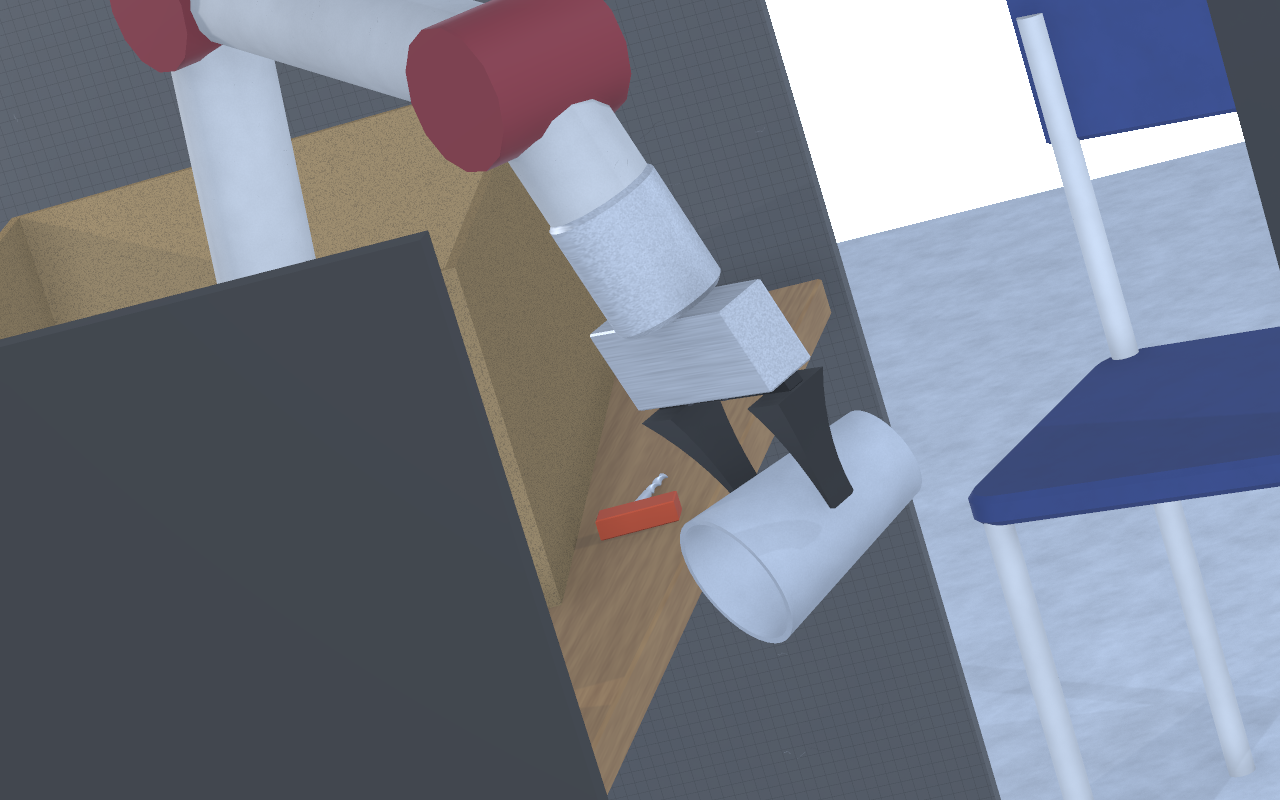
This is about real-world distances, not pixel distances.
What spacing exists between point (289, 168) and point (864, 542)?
45.9 centimetres

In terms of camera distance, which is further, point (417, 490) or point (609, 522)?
point (609, 522)

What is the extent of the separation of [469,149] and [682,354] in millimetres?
144

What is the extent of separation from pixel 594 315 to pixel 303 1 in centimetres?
101.1

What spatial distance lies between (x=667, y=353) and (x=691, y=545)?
3.83 inches

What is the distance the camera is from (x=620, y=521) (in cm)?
297.3

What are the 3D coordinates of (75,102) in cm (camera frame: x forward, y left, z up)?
(357.2, 42.9, 22.6)

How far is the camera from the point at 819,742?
11.891ft

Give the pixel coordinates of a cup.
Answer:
(795,531)

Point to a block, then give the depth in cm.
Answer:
(638,515), 297.0 cm

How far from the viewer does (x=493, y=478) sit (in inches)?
97.88

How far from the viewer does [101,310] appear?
135.87 inches

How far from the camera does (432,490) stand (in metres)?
2.494

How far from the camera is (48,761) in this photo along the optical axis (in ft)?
8.460

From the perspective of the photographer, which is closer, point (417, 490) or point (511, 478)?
point (417, 490)

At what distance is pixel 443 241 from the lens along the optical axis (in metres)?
3.423

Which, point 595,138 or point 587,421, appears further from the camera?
point 587,421

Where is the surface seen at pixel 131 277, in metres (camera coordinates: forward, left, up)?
(3.443, 0.372, 0.090)

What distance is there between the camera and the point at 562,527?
295.2 cm
